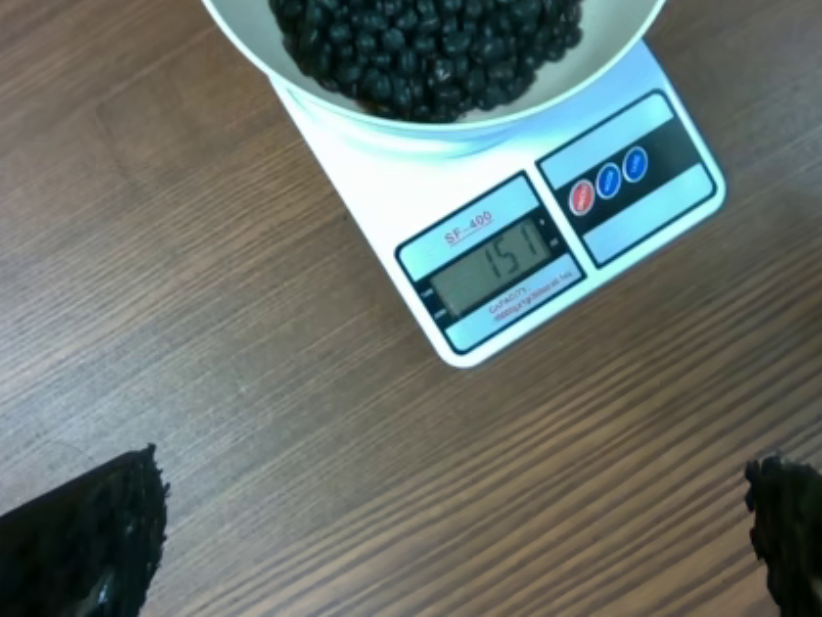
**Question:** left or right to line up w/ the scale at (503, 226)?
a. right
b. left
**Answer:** a. right

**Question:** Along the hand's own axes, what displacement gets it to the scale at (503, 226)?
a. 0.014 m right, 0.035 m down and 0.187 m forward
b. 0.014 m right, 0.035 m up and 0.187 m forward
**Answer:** a. 0.014 m right, 0.035 m down and 0.187 m forward

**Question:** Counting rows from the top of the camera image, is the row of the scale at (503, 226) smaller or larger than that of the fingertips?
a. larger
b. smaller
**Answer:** b. smaller

